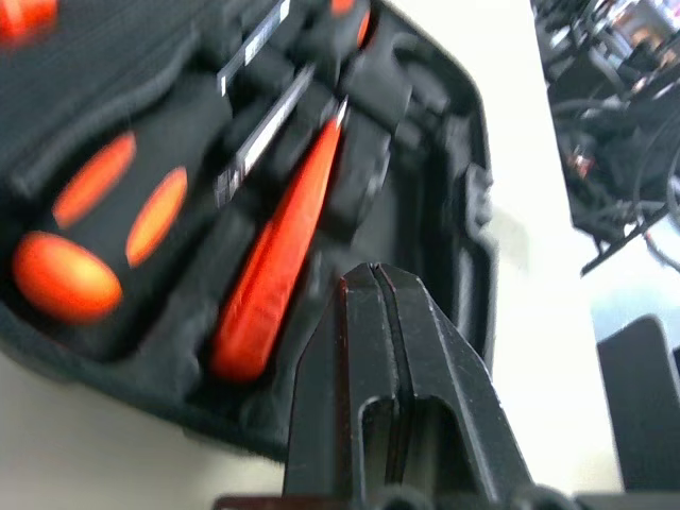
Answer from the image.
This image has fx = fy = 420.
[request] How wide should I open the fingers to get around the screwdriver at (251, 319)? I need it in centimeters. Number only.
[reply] 1.4
